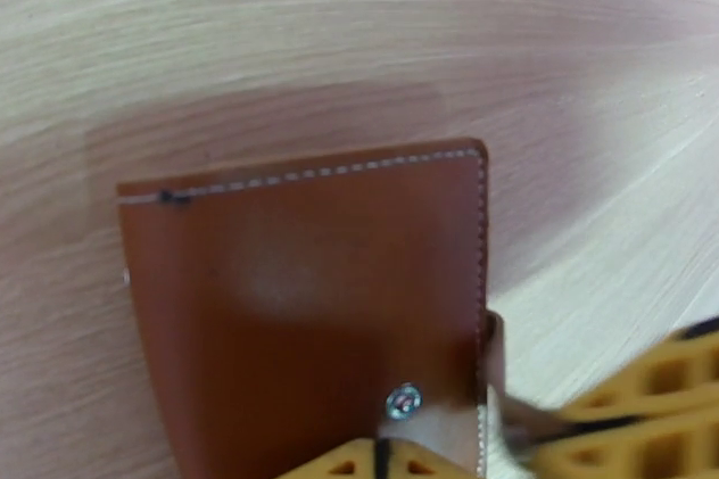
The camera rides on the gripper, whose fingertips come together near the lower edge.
Lining up the fingers on the card holder at column 299, row 300 means moving them 1.5 cm to the left and 3.6 cm up.
The approach-axis offset between the TCP and the card holder at column 299, row 300 is 0.8 cm.
